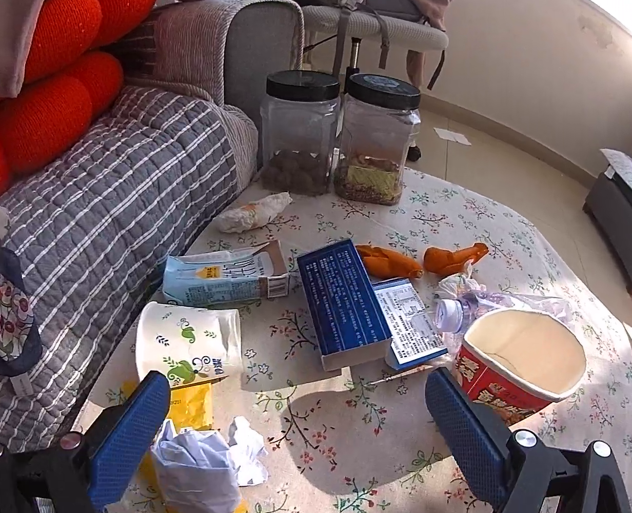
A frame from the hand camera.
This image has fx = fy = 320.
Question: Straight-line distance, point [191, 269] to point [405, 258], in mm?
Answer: approx. 225 millimetres

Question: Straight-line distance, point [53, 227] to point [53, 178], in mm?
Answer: approx. 81 millimetres

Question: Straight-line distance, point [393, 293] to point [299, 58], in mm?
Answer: approx. 430 millimetres

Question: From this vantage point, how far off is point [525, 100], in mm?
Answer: approx. 1312 millimetres

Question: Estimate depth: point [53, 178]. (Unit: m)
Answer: approx. 0.231 metres

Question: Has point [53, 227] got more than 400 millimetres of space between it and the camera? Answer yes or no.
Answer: no

